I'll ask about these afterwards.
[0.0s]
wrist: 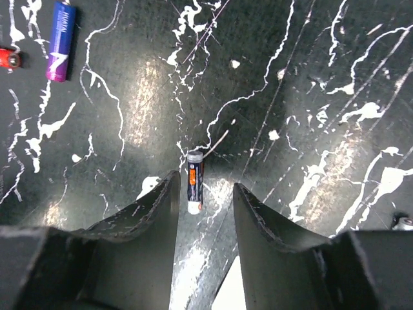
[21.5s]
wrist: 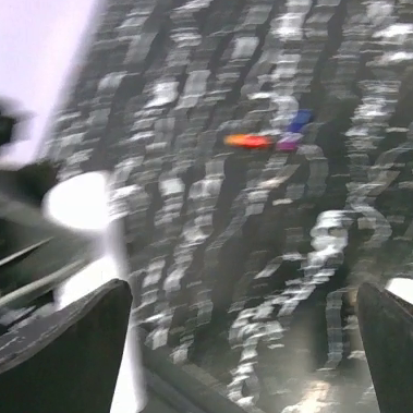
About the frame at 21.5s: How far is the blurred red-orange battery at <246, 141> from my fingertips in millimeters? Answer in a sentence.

Distance is 337 mm.

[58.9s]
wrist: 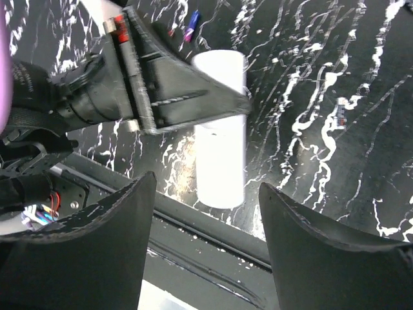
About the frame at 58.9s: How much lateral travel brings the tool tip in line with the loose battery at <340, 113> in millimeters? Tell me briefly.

181 mm right, roughly.

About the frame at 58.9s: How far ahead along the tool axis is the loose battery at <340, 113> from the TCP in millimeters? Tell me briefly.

Approx. 184 mm.

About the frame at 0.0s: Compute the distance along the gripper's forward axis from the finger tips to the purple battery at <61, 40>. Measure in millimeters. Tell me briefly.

Approx. 62 mm.

